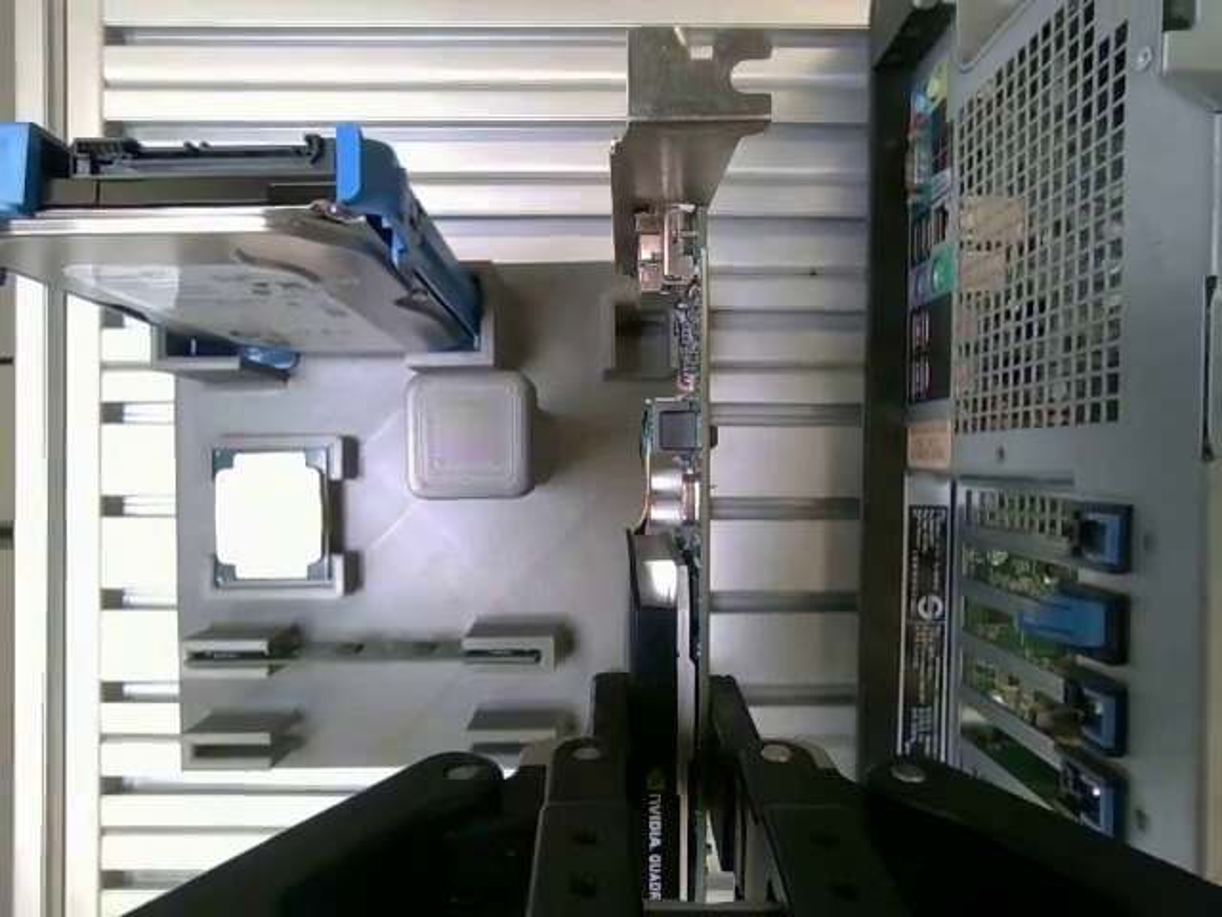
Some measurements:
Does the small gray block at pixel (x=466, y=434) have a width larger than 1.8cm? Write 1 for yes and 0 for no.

1

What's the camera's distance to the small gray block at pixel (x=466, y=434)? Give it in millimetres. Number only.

170

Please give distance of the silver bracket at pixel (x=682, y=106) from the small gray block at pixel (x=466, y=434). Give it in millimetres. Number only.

83

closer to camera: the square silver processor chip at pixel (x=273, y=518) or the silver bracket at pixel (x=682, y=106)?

silver bracket

